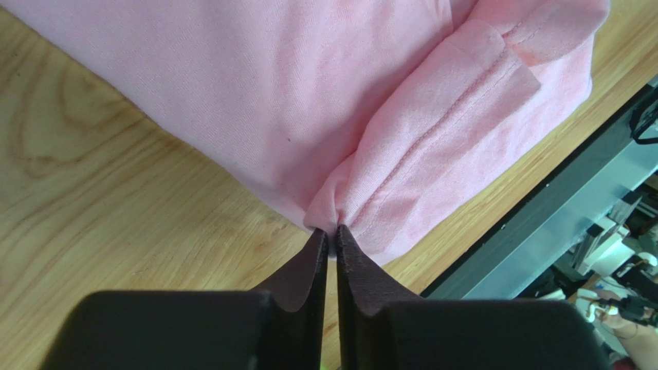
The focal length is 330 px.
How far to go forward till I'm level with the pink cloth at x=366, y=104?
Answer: 1.5 in
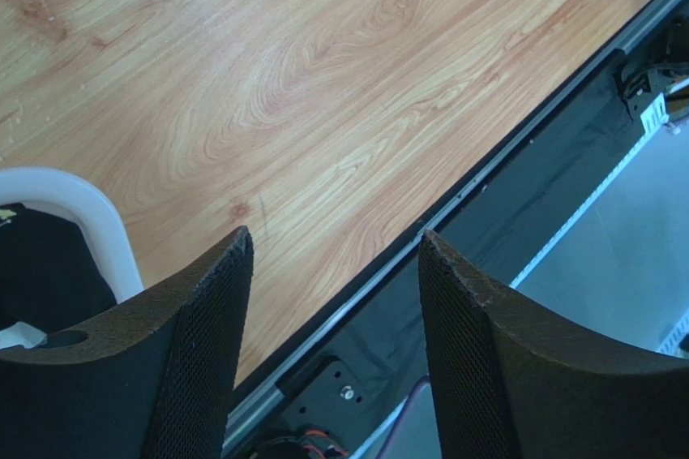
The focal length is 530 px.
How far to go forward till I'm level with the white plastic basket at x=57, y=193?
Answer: 1.9 in
